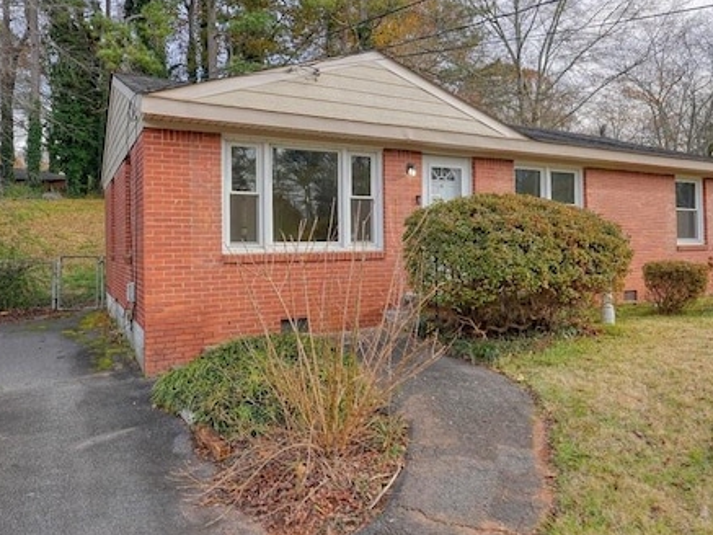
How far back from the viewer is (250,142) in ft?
20.8

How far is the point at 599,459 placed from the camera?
11.1 feet

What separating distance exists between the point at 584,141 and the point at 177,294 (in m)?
7.85

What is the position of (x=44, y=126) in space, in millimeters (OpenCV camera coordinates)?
(-12153, -5581, 21139)

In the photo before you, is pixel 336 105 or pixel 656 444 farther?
pixel 336 105

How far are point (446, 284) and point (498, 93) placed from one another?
16904mm

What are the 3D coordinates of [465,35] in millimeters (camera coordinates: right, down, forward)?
(4093, -8674, 18663)

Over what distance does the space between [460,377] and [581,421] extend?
4.23 feet

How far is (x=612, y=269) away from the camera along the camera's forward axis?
5.93 meters

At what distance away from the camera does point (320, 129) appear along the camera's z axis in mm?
6336

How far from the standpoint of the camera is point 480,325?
19.9 feet

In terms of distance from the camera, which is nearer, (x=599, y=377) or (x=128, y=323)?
(x=599, y=377)

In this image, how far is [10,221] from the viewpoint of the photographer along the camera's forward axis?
56.3ft

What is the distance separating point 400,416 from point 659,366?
284cm

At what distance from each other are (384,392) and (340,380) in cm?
63

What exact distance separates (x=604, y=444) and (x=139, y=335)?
5.07 m

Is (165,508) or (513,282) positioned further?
(513,282)

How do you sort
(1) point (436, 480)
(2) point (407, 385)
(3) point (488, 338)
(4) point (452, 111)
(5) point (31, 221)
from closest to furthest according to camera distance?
(1) point (436, 480) < (2) point (407, 385) < (3) point (488, 338) < (4) point (452, 111) < (5) point (31, 221)

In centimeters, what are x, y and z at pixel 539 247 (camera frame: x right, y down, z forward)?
(196, -22, 542)

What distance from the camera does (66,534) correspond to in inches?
121

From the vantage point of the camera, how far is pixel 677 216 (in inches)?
402

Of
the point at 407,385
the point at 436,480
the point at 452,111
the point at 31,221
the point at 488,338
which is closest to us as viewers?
the point at 436,480

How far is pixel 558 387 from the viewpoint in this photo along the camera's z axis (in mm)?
4556
